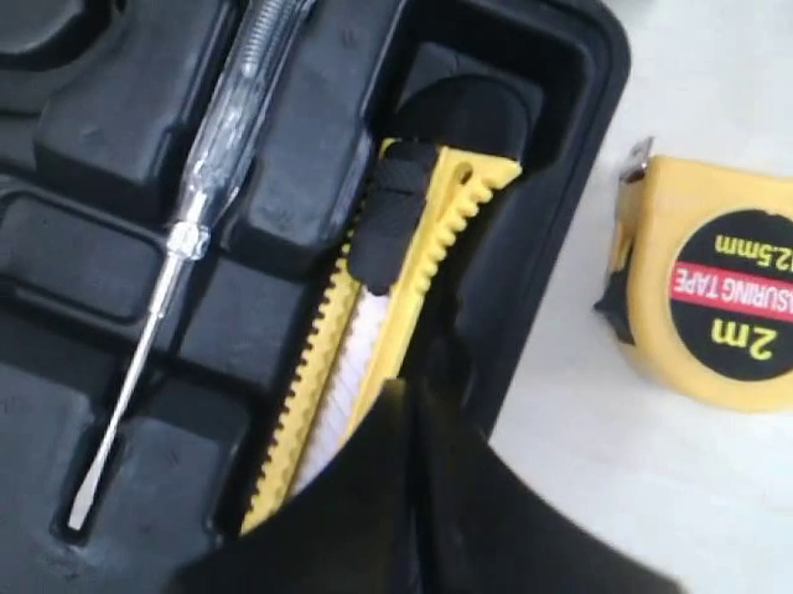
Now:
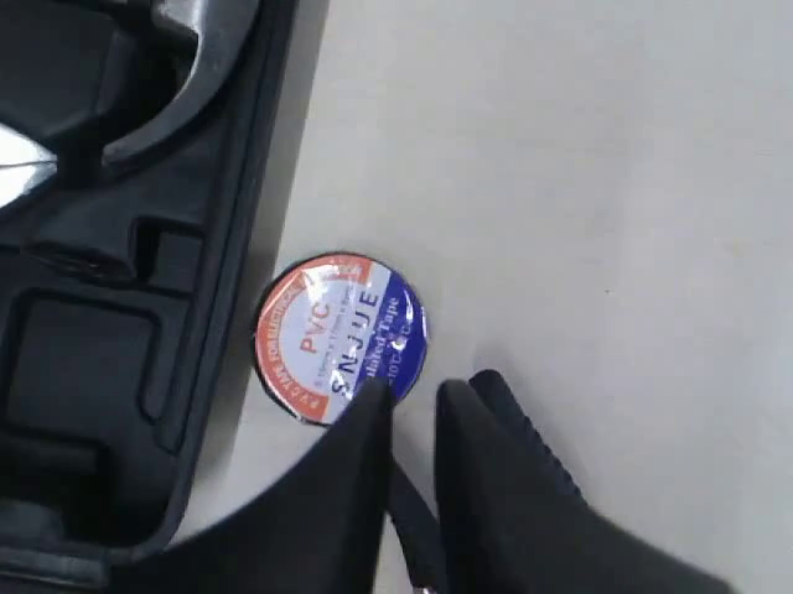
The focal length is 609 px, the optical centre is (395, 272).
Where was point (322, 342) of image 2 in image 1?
out of view
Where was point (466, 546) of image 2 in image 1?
on the gripper
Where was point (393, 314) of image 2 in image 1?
out of view
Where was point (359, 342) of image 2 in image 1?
out of view
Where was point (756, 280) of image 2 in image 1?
out of view
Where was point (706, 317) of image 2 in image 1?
out of view
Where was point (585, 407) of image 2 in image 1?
out of view
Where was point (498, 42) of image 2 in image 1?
out of view
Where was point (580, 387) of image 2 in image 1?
out of view
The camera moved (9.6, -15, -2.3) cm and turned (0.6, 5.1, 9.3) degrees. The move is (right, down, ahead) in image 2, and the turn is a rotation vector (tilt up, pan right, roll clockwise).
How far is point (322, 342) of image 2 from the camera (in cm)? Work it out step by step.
Same point in image 1: out of view, so can't triangulate
Depth ≈ 18.0 cm
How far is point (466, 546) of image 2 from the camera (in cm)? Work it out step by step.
Same point in image 1: it moves with the camera, so can't triangulate
Depth ≈ 8.3 cm
